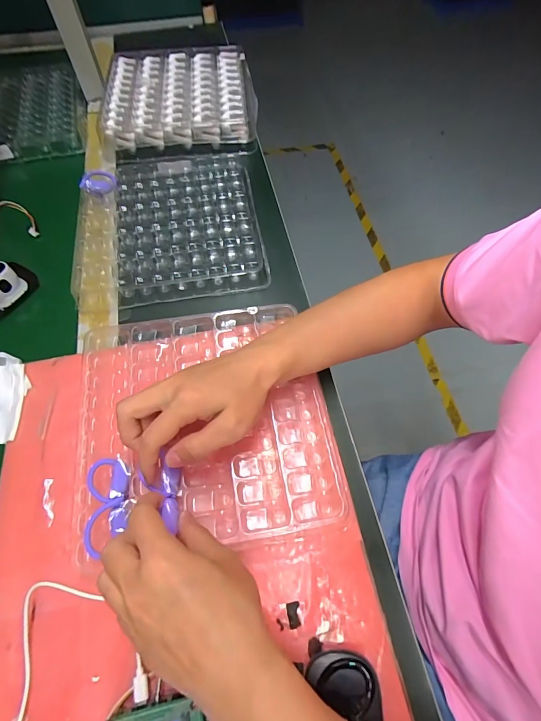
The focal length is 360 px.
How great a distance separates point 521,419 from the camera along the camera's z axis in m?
0.289

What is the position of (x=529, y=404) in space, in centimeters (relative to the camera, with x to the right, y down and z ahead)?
(20.2, 3.4, 28.3)

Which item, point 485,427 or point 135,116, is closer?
point 135,116

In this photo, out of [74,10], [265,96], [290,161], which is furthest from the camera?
[290,161]

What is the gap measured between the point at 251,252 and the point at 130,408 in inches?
10.88

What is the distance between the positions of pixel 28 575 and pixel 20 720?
102mm

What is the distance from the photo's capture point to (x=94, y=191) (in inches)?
20.95

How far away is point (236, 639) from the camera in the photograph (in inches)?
8.48

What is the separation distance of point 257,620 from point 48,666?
21.8 cm

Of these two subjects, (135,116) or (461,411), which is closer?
(135,116)

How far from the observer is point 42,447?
0.383 metres

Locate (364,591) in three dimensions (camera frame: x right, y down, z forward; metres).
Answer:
(0.086, 0.211, 0.331)

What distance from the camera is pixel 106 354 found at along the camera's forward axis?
417mm

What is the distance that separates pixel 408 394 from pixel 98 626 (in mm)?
1135

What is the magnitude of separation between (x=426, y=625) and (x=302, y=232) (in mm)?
1897

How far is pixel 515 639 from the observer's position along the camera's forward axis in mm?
320

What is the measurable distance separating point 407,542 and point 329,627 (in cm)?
19.1

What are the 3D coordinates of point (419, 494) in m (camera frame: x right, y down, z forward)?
(0.200, 0.181, 0.487)

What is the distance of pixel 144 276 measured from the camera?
48.1 centimetres

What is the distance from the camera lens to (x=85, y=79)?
25.21 inches

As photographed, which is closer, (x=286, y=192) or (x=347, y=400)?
(x=347, y=400)

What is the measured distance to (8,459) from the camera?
38.4 centimetres

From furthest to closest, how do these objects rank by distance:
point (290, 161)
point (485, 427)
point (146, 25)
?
point (290, 161) → point (485, 427) → point (146, 25)
